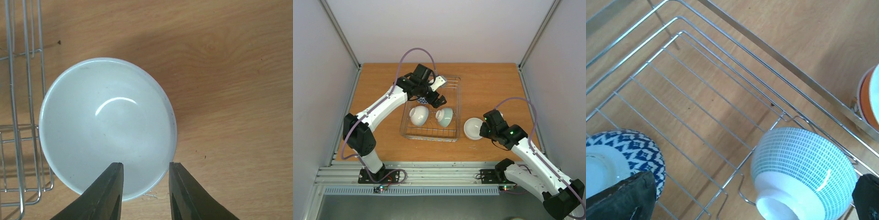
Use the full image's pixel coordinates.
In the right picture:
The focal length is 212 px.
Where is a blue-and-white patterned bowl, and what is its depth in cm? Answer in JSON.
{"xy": [625, 155], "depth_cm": 22.4}
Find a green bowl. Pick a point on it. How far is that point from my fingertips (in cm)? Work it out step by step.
Where the fingertips would meet: pixel (754, 185), depth ~ 9.5 cm
Green bowl: pixel (803, 176), depth ~ 17.9 cm
Ahead = object depth - fingertip depth = 17.9 - 9.5 = 8.4 cm
Right of the fingertips ~ 4.2 cm
Down from the fingertips ~ 2.3 cm
Distance = sqrt(ahead**2 + right**2 + down**2) = sqrt(8.4**2 + 4.2**2 + 2.3**2) = 9.7 cm
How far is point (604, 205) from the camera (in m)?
0.064
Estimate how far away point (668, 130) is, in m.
0.300
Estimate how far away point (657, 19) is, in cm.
34.0
